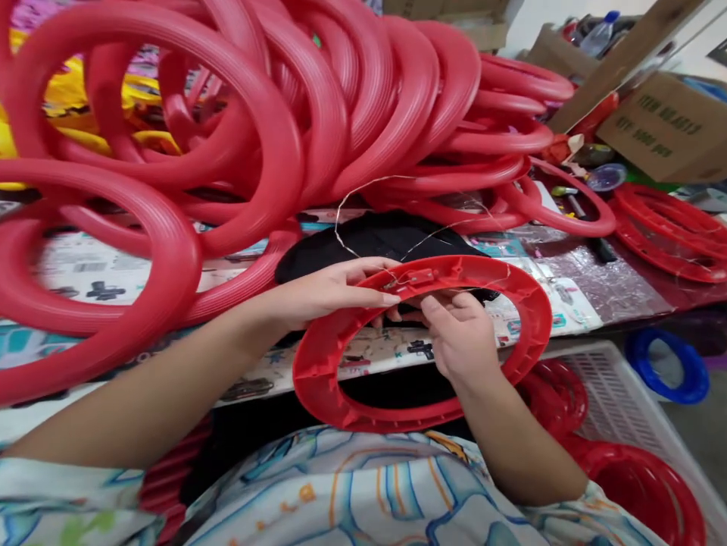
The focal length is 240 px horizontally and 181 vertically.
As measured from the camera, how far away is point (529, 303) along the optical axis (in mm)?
251

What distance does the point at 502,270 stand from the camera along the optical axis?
22.0 cm

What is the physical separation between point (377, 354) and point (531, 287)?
199 mm

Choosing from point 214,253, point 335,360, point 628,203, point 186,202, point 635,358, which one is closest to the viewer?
point 335,360

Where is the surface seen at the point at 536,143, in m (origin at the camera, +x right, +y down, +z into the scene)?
(0.241, -0.240, 0.311)

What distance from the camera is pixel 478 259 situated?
215mm

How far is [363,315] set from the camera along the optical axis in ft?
0.73

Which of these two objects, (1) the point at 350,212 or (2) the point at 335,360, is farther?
(1) the point at 350,212

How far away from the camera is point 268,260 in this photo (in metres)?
0.32

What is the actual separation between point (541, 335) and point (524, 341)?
0.073 feet

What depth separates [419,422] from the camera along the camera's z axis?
28.8 cm

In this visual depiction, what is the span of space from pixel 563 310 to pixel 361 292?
13.03 inches

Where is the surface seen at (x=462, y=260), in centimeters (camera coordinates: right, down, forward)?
(9.2, -1.5, 21.5)

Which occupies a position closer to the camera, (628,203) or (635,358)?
(628,203)

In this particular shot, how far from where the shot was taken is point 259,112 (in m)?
0.25

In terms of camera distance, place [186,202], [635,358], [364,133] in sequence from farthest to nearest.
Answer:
[635,358] > [186,202] > [364,133]

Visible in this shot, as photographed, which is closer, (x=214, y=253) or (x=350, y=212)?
(x=214, y=253)

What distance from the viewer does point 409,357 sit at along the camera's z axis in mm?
276

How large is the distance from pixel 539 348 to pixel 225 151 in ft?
1.57

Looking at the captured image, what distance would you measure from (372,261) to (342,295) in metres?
0.06

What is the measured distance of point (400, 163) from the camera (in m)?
0.27

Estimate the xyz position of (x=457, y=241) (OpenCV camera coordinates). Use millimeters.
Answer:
(140, -61, 346)

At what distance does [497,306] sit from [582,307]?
149mm
